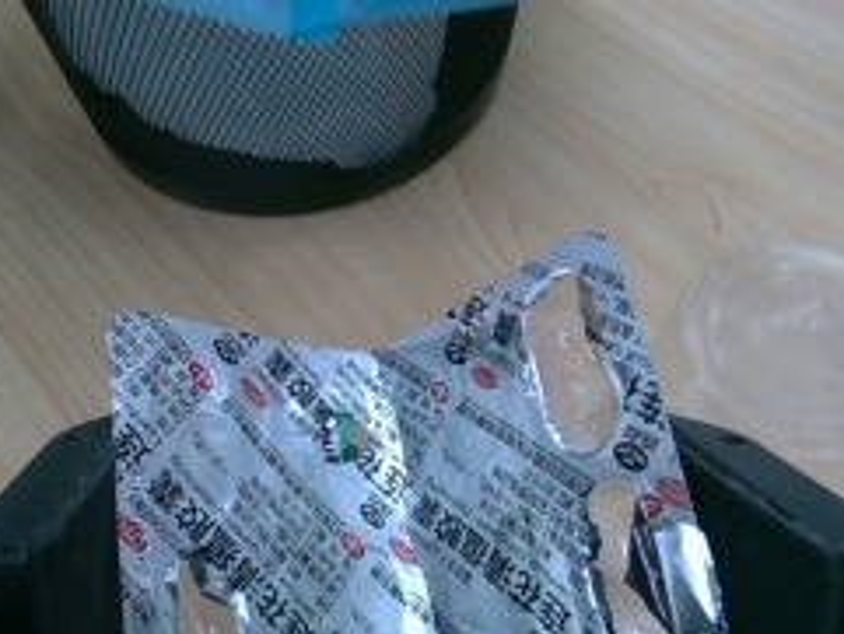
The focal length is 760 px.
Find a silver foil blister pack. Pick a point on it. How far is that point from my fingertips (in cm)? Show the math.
Where the fingertips would meet: at (384, 478), depth ≈ 11.2 cm
Silver foil blister pack: at (369, 614), depth ≈ 8.2 cm
Forward = object depth - fingertip depth = 8.2 - 11.2 = -3.0 cm
Right of the fingertips ≈ -0.4 cm
Down from the fingertips ≈ 1.2 cm
Straight-line distance = √(forward² + right² + down²) = √((-3.0)² + (-0.4)² + 1.2²) = 3.3 cm
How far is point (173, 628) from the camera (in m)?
0.076
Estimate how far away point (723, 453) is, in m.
0.088
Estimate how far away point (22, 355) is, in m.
0.284
